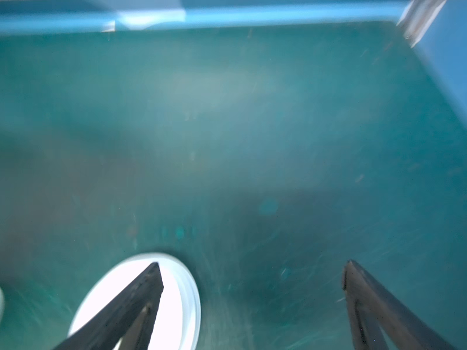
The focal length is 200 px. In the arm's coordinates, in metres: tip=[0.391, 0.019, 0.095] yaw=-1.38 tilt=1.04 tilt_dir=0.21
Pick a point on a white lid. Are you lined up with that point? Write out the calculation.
White lid: at (180, 302)
Going straight down, the gripper lands at: (251, 287)
Error right in the picture ≈ -0.052 m
Error up in the picture ≈ -0.011 m
Picture right, in the arm's axes = (cos(yaw), sin(yaw)) = (cos(-1.38), sin(-1.38)) = (0.190, -0.982)
Picture up, in the arm's axes = (-sin(yaw), cos(yaw)) = (0.982, 0.190)
Move = error right × picture right + error up × picture up = -0.052 × (0.190, -0.982) + (-0.011) × (0.982, 0.190) = (-0.021, 0.049) m
Goal = tip + move = (0.391, 0.019) + (-0.021, 0.049) = (0.370, 0.068) m
Length of the move = √((-0.021)² + 0.049²) = 0.053 m
Lined up (within 0.02 m)? 0.053 ≥ 0.02, so no
